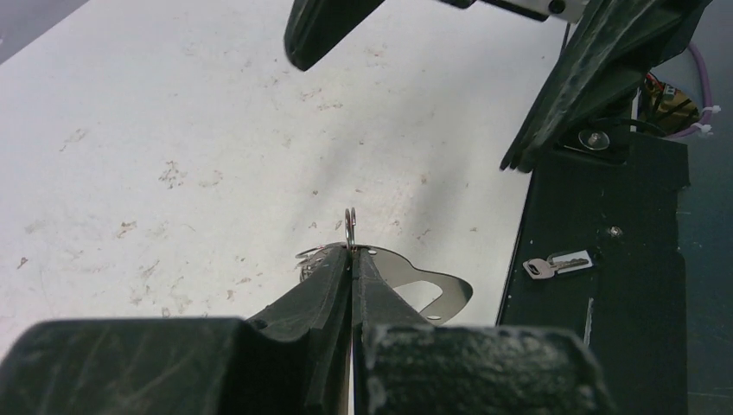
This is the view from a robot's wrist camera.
Hey, which is nearer the camera, the black base plate at 622,328 or point 487,72?
The black base plate at 622,328.

Is the plain silver key at 552,268 nearer to the camera than point 551,348, or the other way round?
Point 551,348.

Estimate the distance that separates the black base plate at 622,328 and the plain silver key at 552,268. Give it in centimetres. No need to be exact.
Approx. 7 centimetres.

I'd like the distance from the camera to point 282,353. Give it in centimetres. No need to be exact.
Approx. 4 centimetres.

Find how much deeper point 72,95 is than point 19,249 in this image. Give it in centimetres. No need to be exact.
Approx. 11 centimetres.

What's the distance to point 674,284 from the camera position? Give it in centimetres. No need to be exact.
Approx. 31 centimetres.

Find the distance between point 487,72 and point 282,353. Give it in centimetres. No need to be exact.
Approx. 48 centimetres.

In this picture, how far from the camera is point 137,239? Give it in centimetres. No need to be exact.
Approx. 35 centimetres.

